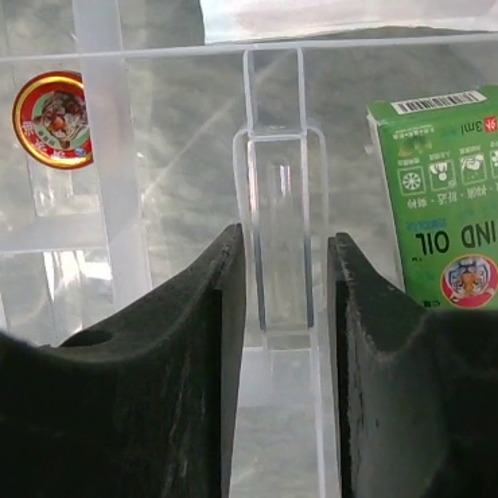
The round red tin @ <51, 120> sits 13.8 centimeters from the camera.
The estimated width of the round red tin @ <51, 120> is 1.9 centimeters.
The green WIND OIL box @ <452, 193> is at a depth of 12.9 centimeters.
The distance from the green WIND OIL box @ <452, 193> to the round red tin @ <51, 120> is 10.5 centimeters.
